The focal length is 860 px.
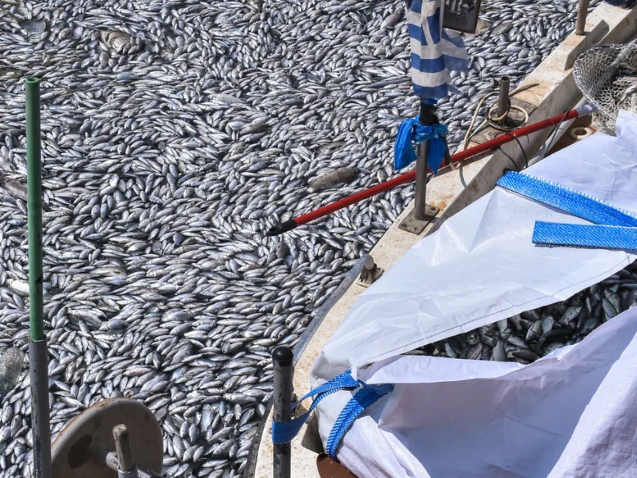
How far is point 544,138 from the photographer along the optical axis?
635 cm

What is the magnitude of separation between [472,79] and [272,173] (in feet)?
6.73

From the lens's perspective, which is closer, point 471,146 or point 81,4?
point 471,146

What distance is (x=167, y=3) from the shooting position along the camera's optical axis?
27.4ft

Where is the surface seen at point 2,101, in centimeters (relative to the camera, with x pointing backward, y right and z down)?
(-695, -256, -111)

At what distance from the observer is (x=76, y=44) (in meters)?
7.81

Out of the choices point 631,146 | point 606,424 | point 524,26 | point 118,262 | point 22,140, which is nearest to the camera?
point 606,424

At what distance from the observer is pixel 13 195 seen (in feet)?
19.4

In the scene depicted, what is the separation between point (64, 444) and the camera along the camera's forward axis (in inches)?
118

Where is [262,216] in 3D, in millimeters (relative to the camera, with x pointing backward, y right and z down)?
(-5714, -371, -148)

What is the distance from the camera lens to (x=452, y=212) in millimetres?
5237

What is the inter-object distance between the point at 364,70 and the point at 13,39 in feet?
10.7

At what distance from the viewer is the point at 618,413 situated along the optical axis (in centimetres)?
270

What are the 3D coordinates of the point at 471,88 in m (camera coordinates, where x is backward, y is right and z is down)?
(-6.91, 1.23, -1.21)

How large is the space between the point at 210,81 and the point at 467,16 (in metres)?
3.36

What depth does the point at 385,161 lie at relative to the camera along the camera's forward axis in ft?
20.3

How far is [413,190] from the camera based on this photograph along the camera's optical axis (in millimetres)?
5826

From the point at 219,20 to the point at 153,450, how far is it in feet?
18.0

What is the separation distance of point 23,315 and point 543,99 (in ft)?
13.0

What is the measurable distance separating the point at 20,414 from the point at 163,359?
0.76 meters

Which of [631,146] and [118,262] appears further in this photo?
[118,262]

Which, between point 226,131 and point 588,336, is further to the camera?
point 226,131

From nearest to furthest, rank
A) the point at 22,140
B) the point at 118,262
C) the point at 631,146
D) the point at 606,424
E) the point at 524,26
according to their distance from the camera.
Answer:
the point at 606,424 < the point at 631,146 < the point at 118,262 < the point at 22,140 < the point at 524,26
